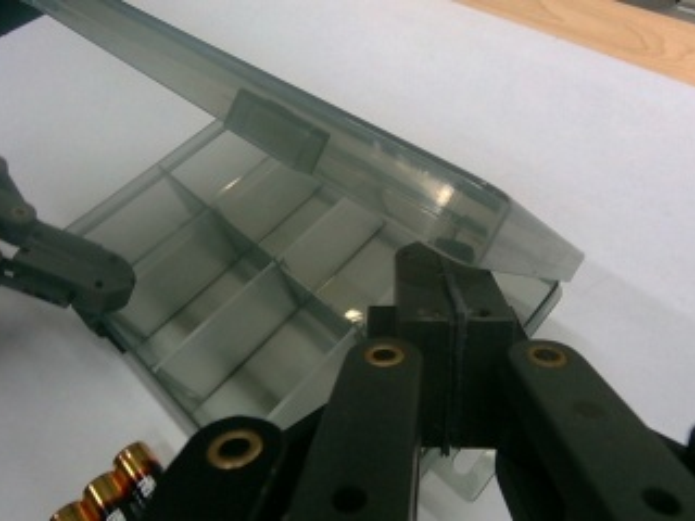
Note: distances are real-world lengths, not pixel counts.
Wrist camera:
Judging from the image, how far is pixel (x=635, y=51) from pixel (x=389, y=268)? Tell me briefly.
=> Looks like 26.6 cm.
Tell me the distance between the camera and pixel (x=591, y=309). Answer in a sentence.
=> I'd say 20.9 cm.
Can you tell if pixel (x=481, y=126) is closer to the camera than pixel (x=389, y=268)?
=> nope
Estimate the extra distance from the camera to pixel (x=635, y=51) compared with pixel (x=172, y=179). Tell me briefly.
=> Looks like 8.5 cm.
